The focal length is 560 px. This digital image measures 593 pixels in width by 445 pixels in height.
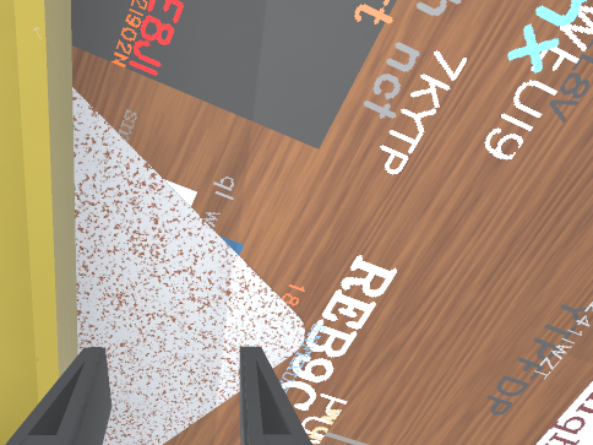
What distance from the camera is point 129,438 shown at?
8.34 inches

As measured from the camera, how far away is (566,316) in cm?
21.8

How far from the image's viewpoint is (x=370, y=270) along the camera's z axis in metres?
0.196

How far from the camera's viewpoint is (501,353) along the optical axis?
221mm

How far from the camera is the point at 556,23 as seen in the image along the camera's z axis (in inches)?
6.71

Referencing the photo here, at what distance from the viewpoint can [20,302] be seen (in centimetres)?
17.6

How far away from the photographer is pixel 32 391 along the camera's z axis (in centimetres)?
19.2

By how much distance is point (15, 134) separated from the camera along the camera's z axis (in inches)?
6.02

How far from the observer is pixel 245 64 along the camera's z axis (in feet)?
0.524
